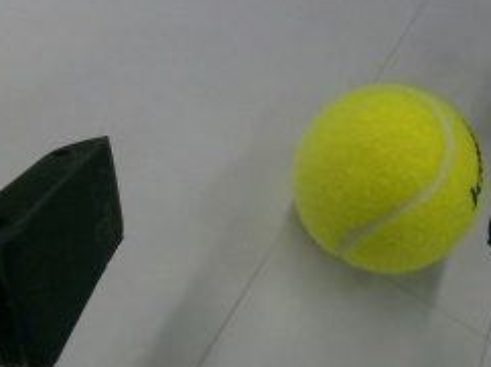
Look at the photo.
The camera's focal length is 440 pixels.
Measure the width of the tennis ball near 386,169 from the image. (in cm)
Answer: 6.1
